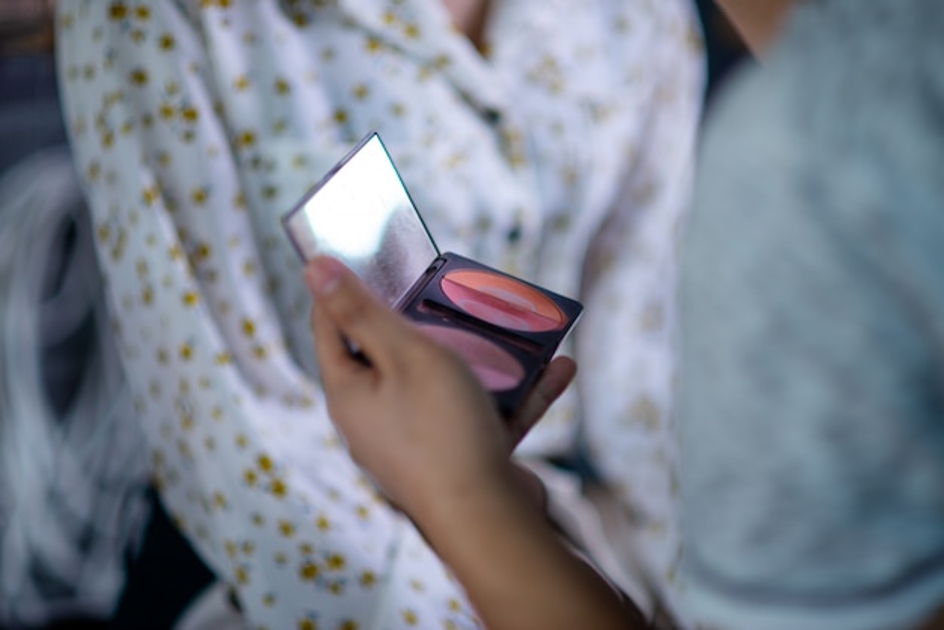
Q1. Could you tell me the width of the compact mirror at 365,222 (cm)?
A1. approximately 5.5 centimetres

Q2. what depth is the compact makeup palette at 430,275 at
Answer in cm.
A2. approximately 55.0 centimetres

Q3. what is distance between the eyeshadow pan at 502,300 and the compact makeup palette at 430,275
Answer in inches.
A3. approximately 1.2 inches

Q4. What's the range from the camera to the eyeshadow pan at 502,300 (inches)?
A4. approximately 21.7 inches

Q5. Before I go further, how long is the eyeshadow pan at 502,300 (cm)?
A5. approximately 5.3 centimetres

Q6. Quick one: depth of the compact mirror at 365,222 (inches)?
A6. approximately 20.9 inches

